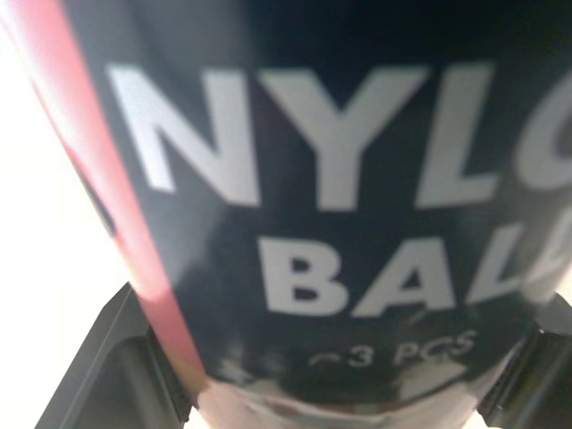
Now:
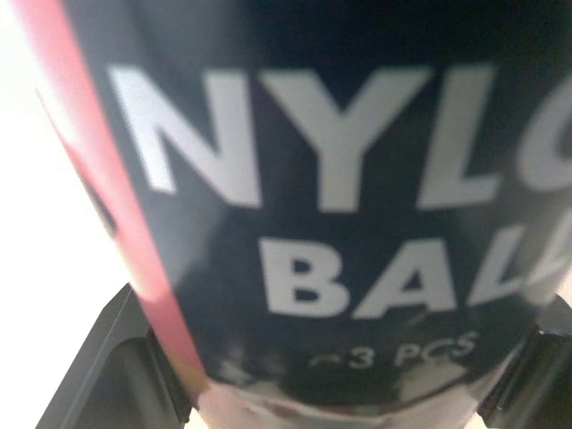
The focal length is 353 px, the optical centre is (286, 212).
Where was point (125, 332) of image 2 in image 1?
on the gripper
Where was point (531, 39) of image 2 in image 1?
on the gripper
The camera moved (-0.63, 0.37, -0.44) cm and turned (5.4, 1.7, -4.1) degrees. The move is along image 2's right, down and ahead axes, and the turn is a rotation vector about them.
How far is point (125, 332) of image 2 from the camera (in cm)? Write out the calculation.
In image 1: it moves with the camera, so can't triangulate
Depth: about 6.2 cm
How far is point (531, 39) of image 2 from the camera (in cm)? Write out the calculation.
In image 1: it moves with the camera, so can't triangulate
Depth: about 3.3 cm
